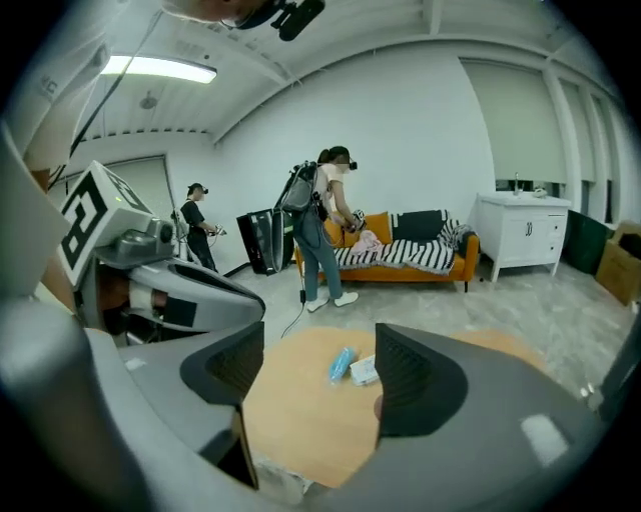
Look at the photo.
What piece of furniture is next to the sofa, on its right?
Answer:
A white cabinet
What's the distance from my viewpoint to pixel (190, 283)?
Answer:
89 mm.
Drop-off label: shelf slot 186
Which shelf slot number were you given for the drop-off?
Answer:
Slot 186
is the orange sofa near (409, 274) more distant from the lens than pixel (395, 291)
Return a boolean.
Answer:
False
closer one? the blue wrapper near (343, 363) / pixel (285, 161)
Answer:
The blue wrapper near (343, 363).
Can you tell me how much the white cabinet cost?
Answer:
No, I can't tell its price from the photo.
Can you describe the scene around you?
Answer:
I'm in a bright room with white walls and a grey floor, and my gripper is over a light wooden surface holding a couple of small items. Two people wearing head-mounted gear are working further back, one of them leaning over a piece of furniture by the wall. There is also a white cabinet on legs to the right, near windows with blinds.
Can you estimate how far the blue wrapper near (343, 363) is from the orange sofa near (409, 274)?
Answer:
1031 mm.
